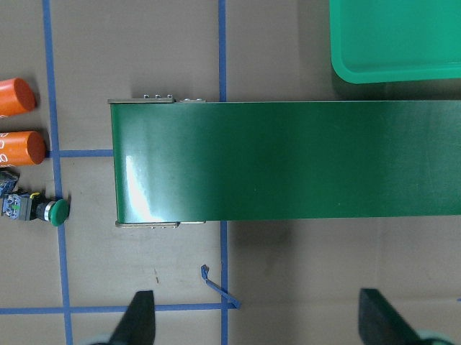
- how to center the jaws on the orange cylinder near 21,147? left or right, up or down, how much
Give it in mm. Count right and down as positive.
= [-285, -63]
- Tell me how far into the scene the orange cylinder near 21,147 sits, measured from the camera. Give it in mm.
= 431
